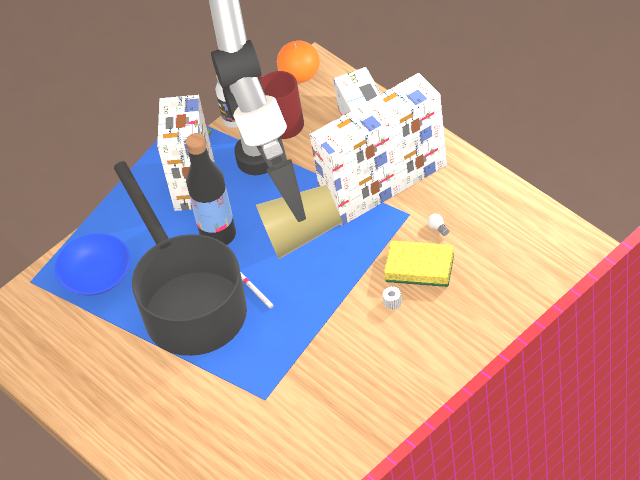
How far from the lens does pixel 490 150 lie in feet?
14.006

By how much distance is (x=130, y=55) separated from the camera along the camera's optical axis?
4.572 m

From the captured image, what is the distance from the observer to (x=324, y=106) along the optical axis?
3.417 metres

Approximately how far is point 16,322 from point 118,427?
28.0 centimetres

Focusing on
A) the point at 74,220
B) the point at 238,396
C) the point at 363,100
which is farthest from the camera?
the point at 74,220

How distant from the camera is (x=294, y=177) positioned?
2924 millimetres

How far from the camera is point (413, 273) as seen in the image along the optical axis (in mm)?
3136

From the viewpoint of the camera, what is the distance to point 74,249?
3.254m

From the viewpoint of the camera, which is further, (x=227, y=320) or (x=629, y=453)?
(x=629, y=453)

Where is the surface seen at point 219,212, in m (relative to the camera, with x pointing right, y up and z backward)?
(-0.161, 0.044, -3.183)

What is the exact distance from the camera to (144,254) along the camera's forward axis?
3.131 meters

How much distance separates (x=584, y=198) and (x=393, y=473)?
4.836 ft

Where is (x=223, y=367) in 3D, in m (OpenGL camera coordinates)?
(-0.150, -0.198, -3.095)

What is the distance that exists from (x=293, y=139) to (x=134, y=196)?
0.331 meters

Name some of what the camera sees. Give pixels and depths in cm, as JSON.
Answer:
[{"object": "bulb", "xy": [437, 224], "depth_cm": 320.1}, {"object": "bottle", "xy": [208, 193], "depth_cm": 314.1}]

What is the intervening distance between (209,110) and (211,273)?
1276mm

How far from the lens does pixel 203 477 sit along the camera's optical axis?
297.4 cm
